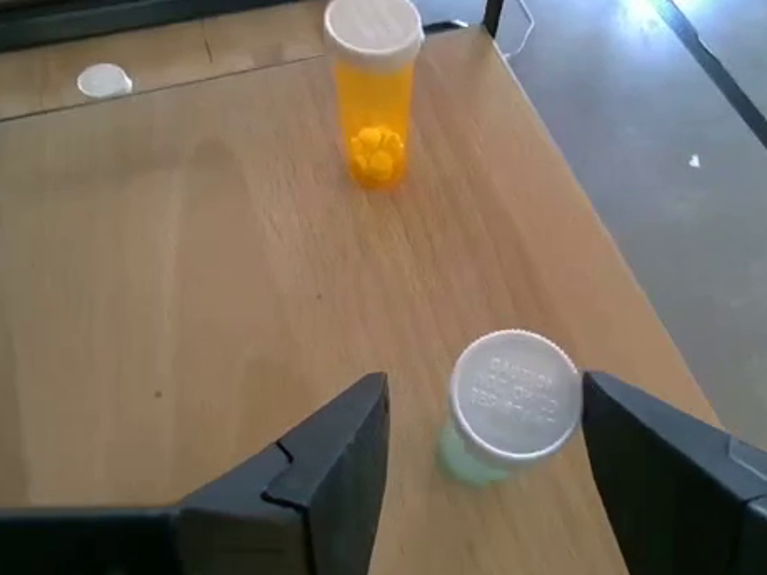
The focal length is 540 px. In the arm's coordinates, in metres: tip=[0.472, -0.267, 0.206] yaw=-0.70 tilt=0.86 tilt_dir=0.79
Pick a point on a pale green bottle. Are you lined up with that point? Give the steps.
Pale green bottle: at (507, 405)
Going straight down, the gripper lands at: (496, 392)
Offset right in the image: about 0.001 m
Offset up in the image: about -0.004 m
Image right, in the arm's axes = (cos(yaw), sin(yaw)) = (cos(-0.70), sin(-0.70)) = (0.765, -0.644)
Image up, in the arm's axes = (-sin(yaw), cos(yaw)) = (0.644, 0.765)
Move = offset right * image right + offset up * image up = 0.001 * (0.765, -0.644) + (-0.004) * (0.644, 0.765) = (-0.002, -0.004) m
Goal = tip + move = (0.472, -0.267) + (-0.002, -0.004) = (0.470, -0.271) m
Distance to move = sqrt((-0.002)^2 + (-0.004)^2) = 0.004 m
Lined up (within 0.02 m)? 0.004 < 0.02, so yes
